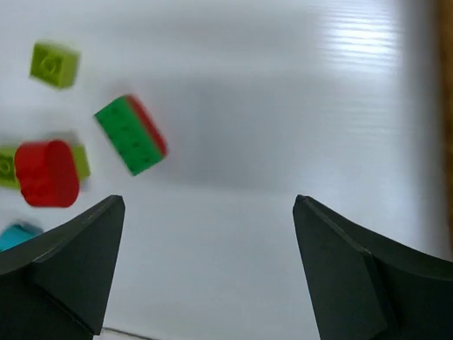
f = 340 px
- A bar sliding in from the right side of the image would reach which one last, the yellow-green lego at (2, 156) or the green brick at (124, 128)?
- The yellow-green lego
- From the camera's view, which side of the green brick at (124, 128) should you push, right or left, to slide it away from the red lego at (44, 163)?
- Left
